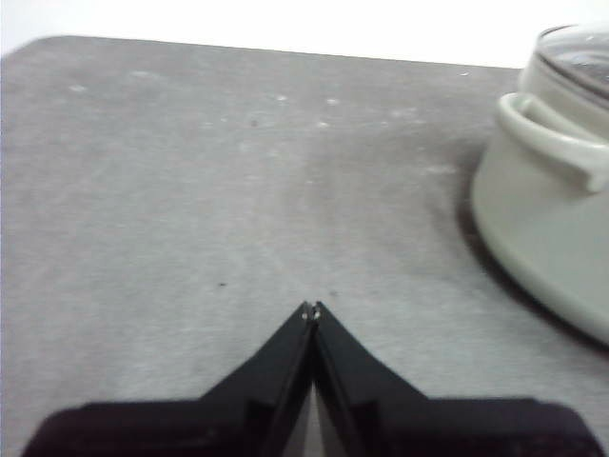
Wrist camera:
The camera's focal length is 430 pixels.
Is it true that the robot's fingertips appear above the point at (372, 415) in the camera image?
Yes.
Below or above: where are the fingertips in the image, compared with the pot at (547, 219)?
In the image, the fingertips are below the pot at (547, 219).
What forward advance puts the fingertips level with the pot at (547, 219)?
Close to 114 mm.
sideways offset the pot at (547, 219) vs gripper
132 mm right or so.
